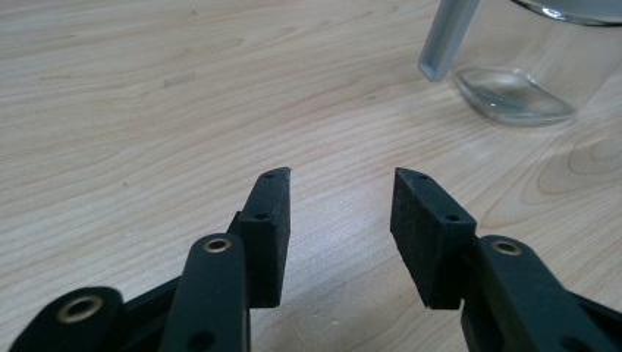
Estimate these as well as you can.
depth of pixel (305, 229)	0.145 m
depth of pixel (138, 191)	0.154 m
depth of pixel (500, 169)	0.176 m
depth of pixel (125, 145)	0.173 m
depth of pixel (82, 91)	0.203 m
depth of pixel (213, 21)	0.278 m
